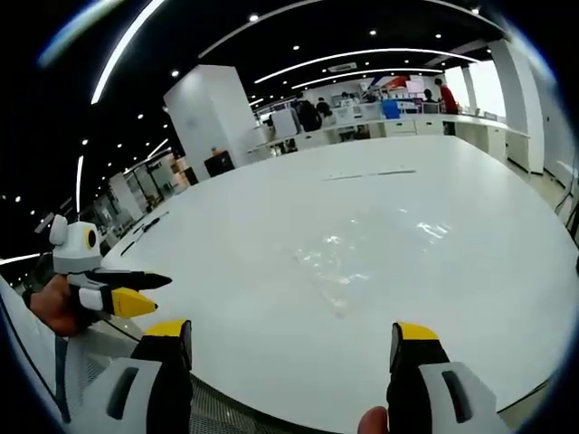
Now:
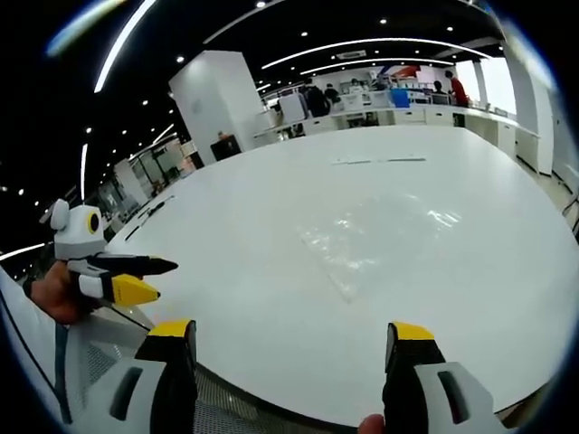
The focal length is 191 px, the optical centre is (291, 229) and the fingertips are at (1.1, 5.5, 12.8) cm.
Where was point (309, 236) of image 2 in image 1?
[301, 253]
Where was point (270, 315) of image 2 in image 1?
[263, 329]
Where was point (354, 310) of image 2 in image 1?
[346, 324]
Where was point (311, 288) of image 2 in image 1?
[303, 304]
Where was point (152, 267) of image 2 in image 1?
[147, 281]
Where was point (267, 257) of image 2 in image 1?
[260, 273]
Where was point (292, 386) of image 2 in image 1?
[287, 397]
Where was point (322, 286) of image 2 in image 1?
[314, 301]
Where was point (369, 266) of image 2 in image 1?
[360, 281]
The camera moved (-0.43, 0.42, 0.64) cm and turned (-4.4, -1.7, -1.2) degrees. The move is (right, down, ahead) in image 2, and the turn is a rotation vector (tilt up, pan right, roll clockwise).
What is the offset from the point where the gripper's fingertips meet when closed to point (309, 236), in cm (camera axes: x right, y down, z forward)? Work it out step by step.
In image 1: (301, 253)
Lens distortion: small
Without the rotation = (301, 253) rotated by (4.4, 1.7, 1.2) degrees = (306, 239)
Shift in x = 306 - 309 = -3 px, too small to triangulate
Estimated depth: about 31.8 cm
Right of the camera = (x - centre x) * depth / focal length = (309 - 291) * 31.8 / 191 = 3.0 cm
Down from the camera = (y - centre y) * depth / focal length = (236 - 229) * 31.8 / 191 = 1.2 cm
From the fingertips = (right, down, depth) - fingertips = (3.0, 1.2, 31.8) - (1.1, 5.5, 12.8) = (1.9, -4.3, 19.0) cm
If I closed now, would that point be between the fingertips? no
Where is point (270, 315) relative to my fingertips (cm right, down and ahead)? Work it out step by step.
In image 1: (263, 329)
Lens distortion: too large to triangulate
Estimated depth: about 22.0 cm
Right of the camera: about -2.6 cm
Down from the camera: about 10.6 cm
From the fingertips = (right, down, depth) - fingertips = (-2.6, 10.6, 22.0) - (1.1, 5.5, 12.8) = (-3.7, 5.1, 9.2) cm
If I closed now, would that point be between the fingertips? no
